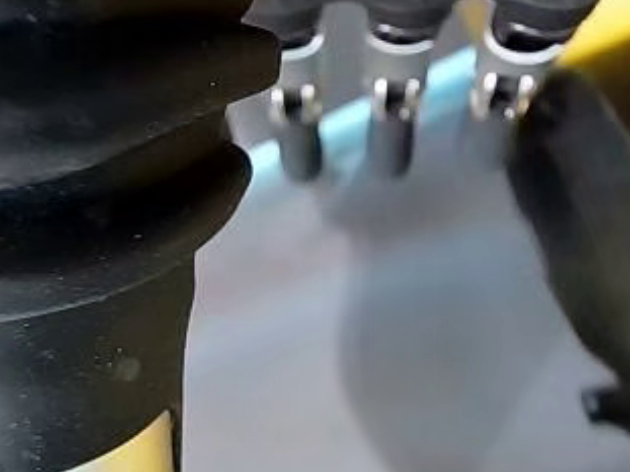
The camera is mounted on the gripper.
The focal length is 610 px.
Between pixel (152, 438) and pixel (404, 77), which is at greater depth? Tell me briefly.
I'd go with pixel (404, 77).
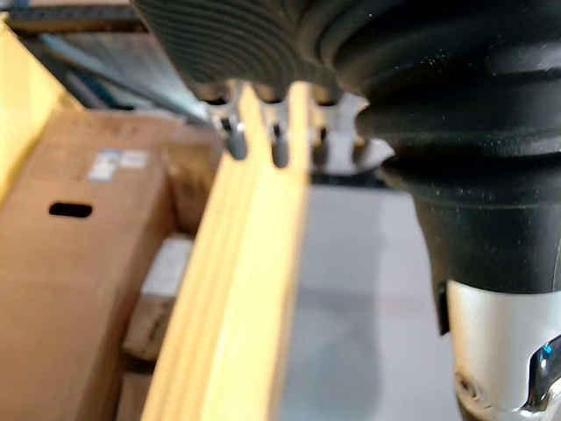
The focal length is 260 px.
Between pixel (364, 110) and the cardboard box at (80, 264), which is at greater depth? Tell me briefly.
I'd go with the cardboard box at (80, 264).
